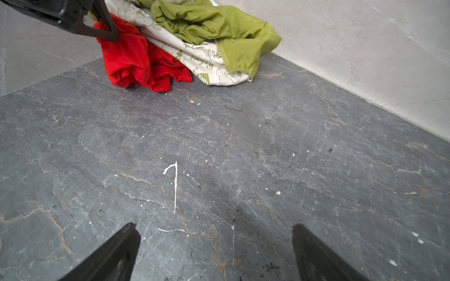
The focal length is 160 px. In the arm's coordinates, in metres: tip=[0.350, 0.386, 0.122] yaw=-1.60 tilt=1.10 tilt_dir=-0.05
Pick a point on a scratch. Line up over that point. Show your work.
Scratch: pixel (175, 185)
Where the gripper would land: (209, 246)
Gap right in the image ≈ -0.049 m
Gap up in the image ≈ 0.069 m
Image right, in the arm's axes = (cos(yaw), sin(yaw)) = (cos(-1.60), sin(-1.60)) = (-0.029, -1.000)
Image up, in the arm's axes = (-sin(yaw), cos(yaw)) = (1.000, -0.029)
Move = gap right × image right + gap up × image up = -0.049 × (-0.029, -1.000) + 0.069 × (1.000, -0.029) = (0.070, 0.047) m
New position = tip + move = (0.350, 0.386) + (0.070, 0.047) = (0.420, 0.433) m
Distance to move = √(0.070² + 0.047²) = 0.084 m
Lined up to begin with (within 0.02 m)? 0.084 ≥ 0.02, so no
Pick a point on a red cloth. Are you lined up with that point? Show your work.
Red cloth: pixel (129, 63)
Where the gripper would land: (209, 246)
Gap right in the image ≈ -0.130 m
Gap up in the image ≈ 0.222 m
Image right, in the arm's axes = (cos(yaw), sin(yaw)) = (cos(-1.60), sin(-1.60)) = (-0.029, -1.000)
Image up, in the arm's axes = (-sin(yaw), cos(yaw)) = (1.000, -0.029)
Move = gap right × image right + gap up × image up = -0.130 × (-0.029, -1.000) + 0.222 × (1.000, -0.029) = (0.226, 0.124) m
New position = tip + move = (0.350, 0.386) + (0.226, 0.124) = (0.576, 0.510) m
Distance to move = √(0.226² + 0.124²) = 0.258 m
Lined up (within 0.02 m)? 0.258 ≥ 0.02, so no
